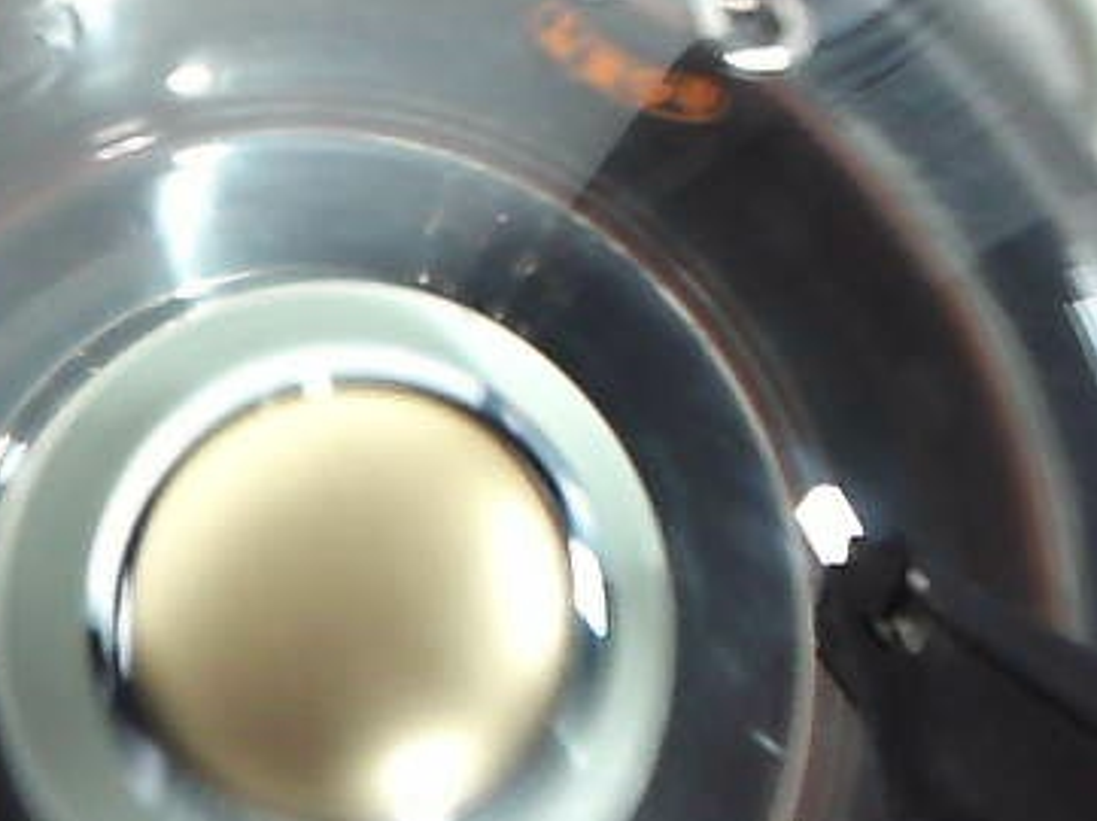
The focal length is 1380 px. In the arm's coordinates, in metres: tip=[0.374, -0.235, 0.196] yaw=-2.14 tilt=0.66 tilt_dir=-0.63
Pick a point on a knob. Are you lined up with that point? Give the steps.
Knob: at (341, 609)
Going straight down, the gripper lands at: (368, 587)
Gap right in the image ≈ -0.003 m
Gap up in the image ≈ -0.003 m
Image right, in the arm's axes = (cos(yaw), sin(yaw)) = (cos(-2.14), sin(-2.14)) = (-0.539, -0.842)
Image up, in the arm's axes = (-sin(yaw), cos(yaw)) = (0.842, -0.539)
Move = gap right * image right + gap up * image up = -0.003 * (-0.539, -0.842) + (-0.003) * (0.842, -0.539) = (-0.001, 0.004) m
New position = tip + move = (0.374, -0.235) + (-0.001, 0.004) = (0.373, -0.231) m
Length of the move = sqrt((-0.001)^2 + 0.004^2) = 0.004 m
Lined up (within 0.02 m)? 0.004 < 0.02, so yes
